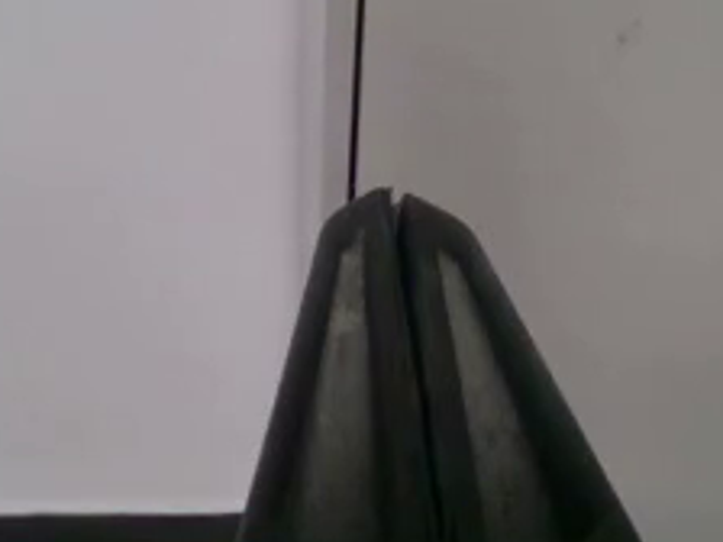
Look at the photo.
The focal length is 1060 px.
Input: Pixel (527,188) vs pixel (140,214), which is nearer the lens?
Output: pixel (527,188)
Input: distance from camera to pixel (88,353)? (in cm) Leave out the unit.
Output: 64.9
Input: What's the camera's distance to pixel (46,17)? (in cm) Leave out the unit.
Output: 50.7
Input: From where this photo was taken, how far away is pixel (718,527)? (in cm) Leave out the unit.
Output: 43.5
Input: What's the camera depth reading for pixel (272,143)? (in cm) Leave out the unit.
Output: 55.9
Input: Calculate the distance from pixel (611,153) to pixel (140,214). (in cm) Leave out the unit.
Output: 34.2
